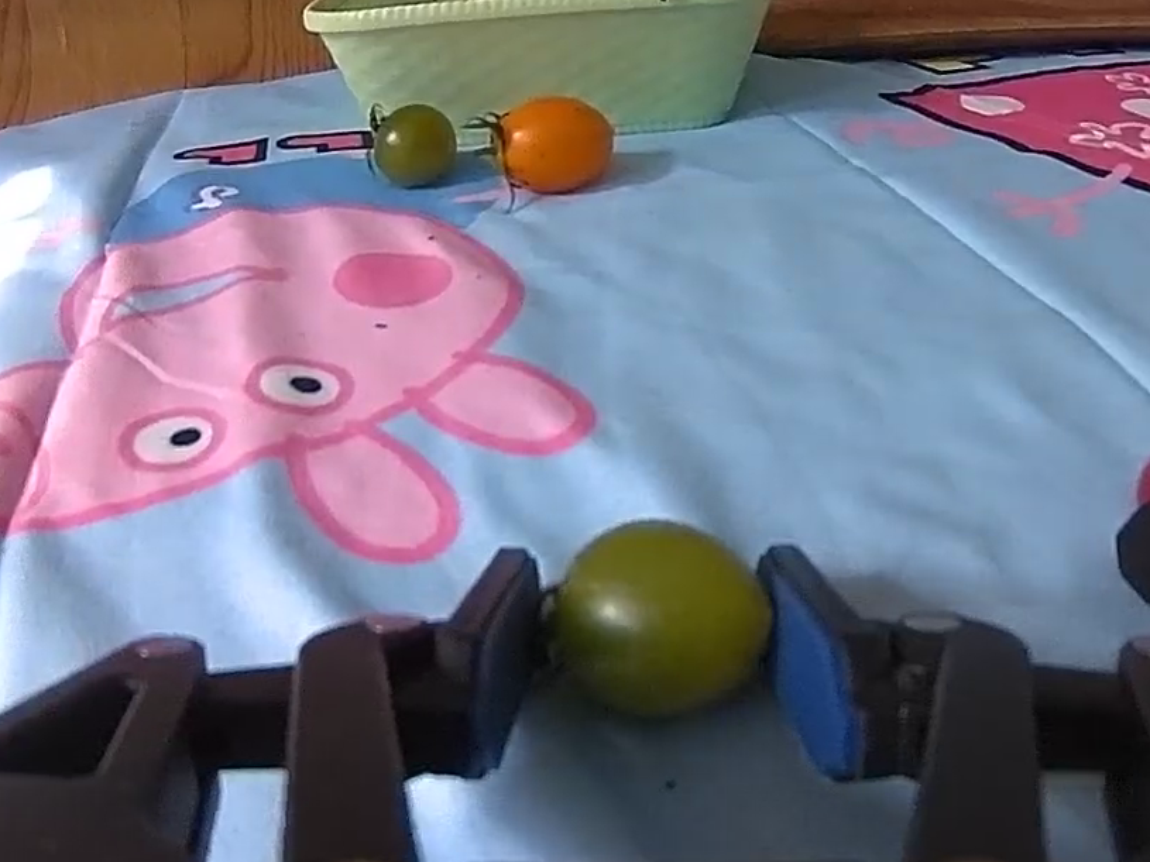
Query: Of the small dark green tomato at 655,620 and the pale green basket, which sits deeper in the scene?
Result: pale green basket
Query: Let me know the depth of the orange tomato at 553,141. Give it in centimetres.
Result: 30.7
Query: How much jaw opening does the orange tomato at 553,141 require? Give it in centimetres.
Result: 3.5
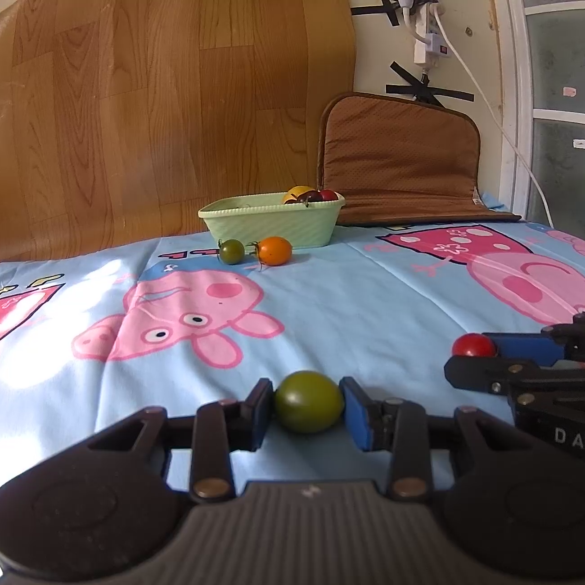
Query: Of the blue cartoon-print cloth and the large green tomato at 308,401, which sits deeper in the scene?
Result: blue cartoon-print cloth
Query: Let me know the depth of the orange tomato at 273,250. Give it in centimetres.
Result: 32.1
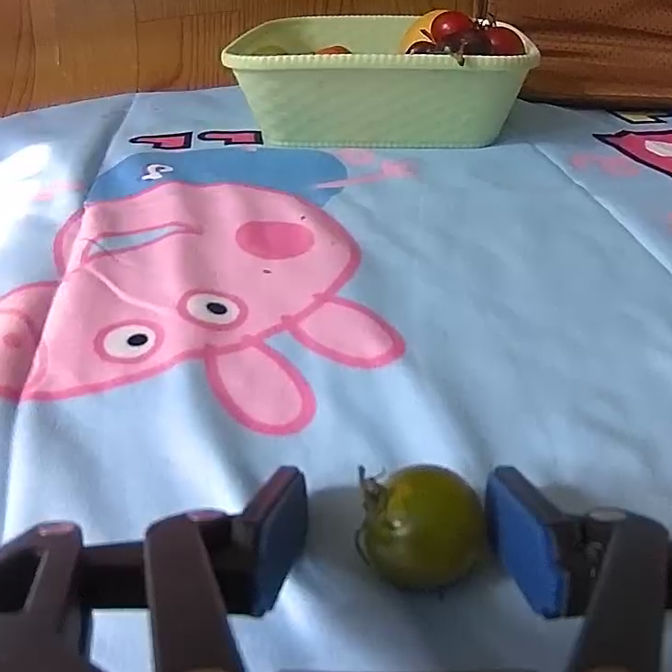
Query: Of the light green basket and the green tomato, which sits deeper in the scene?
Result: light green basket
